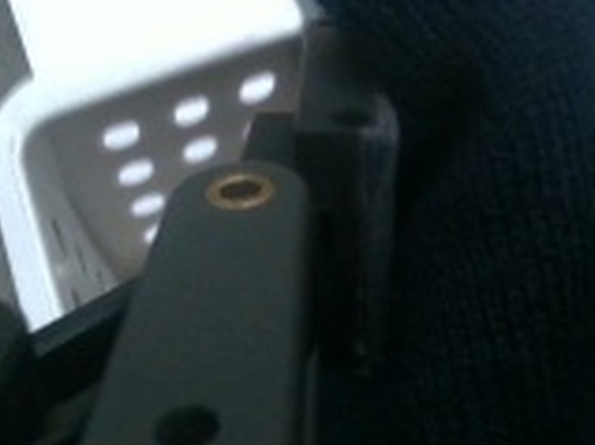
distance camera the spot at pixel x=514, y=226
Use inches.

3.3 in.

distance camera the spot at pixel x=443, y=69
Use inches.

3.5 in.

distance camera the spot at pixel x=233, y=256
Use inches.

2.8 in.

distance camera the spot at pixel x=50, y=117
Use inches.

6.3 in.

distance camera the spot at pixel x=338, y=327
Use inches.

3.4 in.

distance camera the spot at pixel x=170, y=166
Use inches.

7.4 in.

